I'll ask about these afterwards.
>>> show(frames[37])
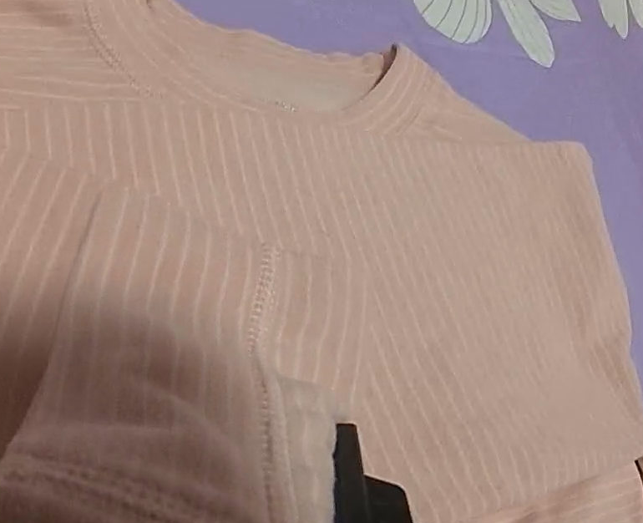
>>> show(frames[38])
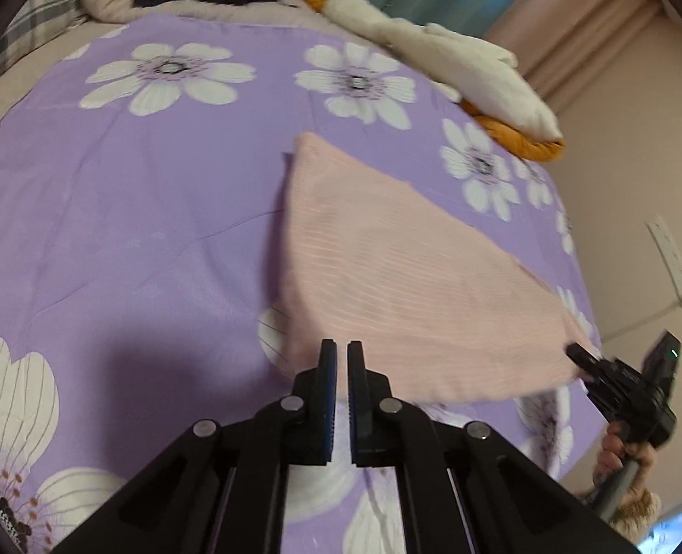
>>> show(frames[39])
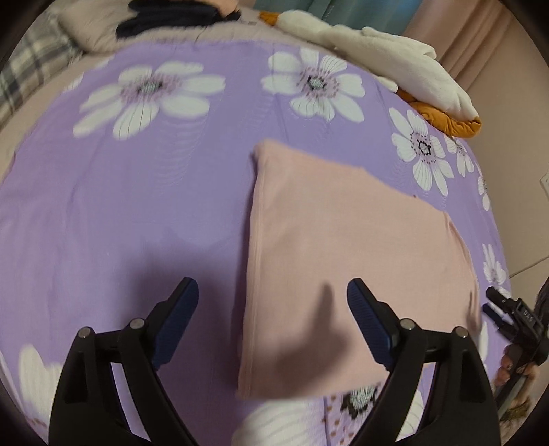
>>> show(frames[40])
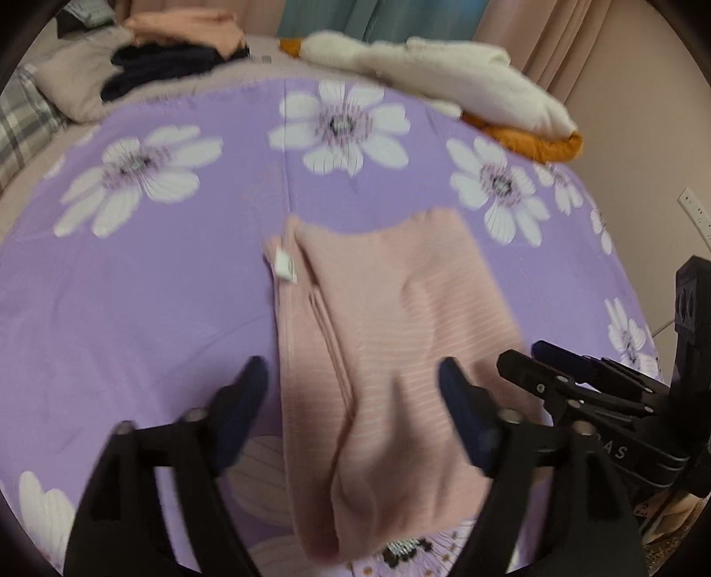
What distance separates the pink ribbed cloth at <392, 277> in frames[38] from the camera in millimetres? 224
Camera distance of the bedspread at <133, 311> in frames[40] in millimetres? 160
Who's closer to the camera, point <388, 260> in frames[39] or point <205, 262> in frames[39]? point <205, 262> in frames[39]
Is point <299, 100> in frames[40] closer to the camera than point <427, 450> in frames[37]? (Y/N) N
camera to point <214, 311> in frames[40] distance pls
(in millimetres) 185
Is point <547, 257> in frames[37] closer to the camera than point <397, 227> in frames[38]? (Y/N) Y
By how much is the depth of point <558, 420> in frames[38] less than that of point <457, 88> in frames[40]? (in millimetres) 158
